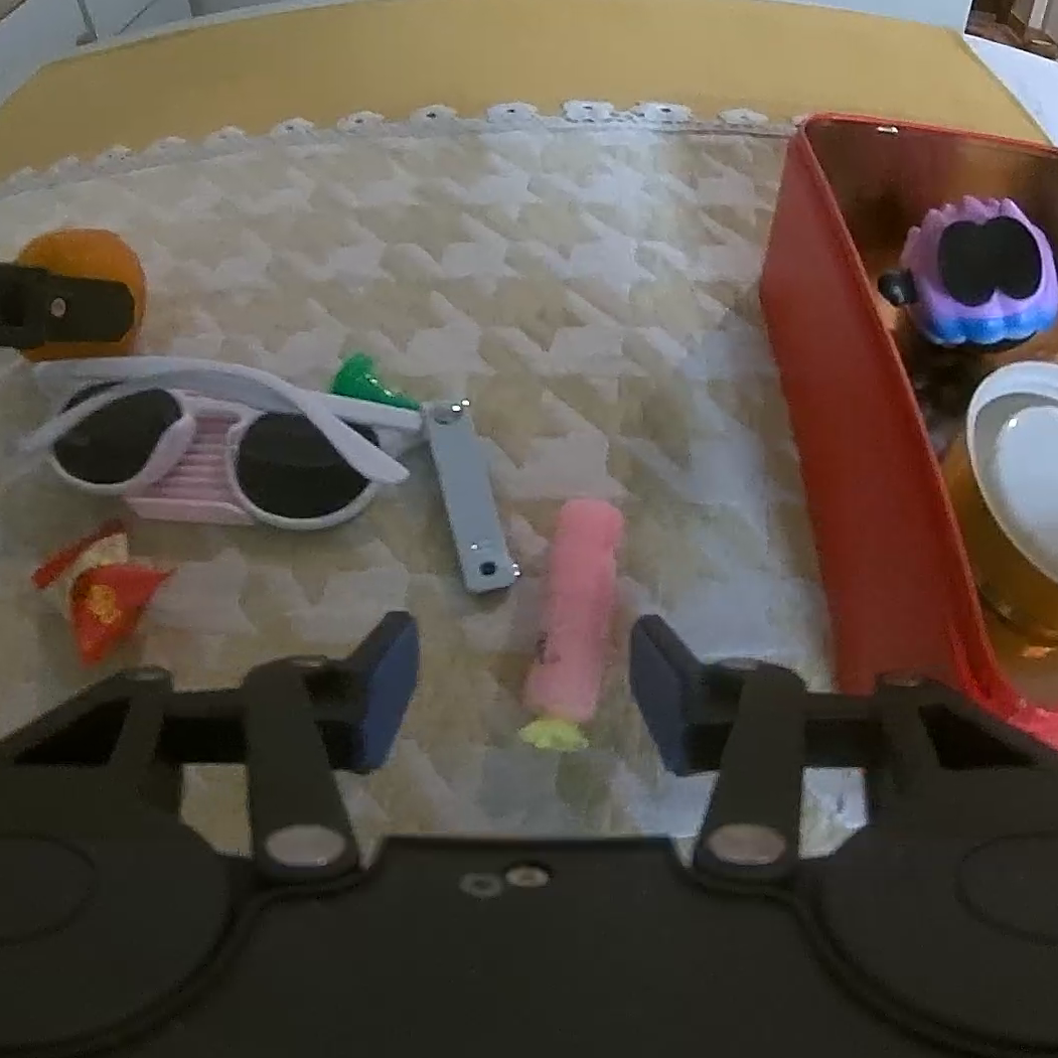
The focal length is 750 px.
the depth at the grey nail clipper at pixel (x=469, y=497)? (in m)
About 0.191 m.
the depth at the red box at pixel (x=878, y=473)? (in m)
About 0.147 m.
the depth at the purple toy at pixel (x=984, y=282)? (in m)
About 0.176 m.
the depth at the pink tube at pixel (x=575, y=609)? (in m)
About 0.166 m.
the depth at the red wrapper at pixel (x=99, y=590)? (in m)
About 0.164 m.
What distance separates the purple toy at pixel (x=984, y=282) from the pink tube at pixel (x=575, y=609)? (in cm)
Just about 14.2 cm.
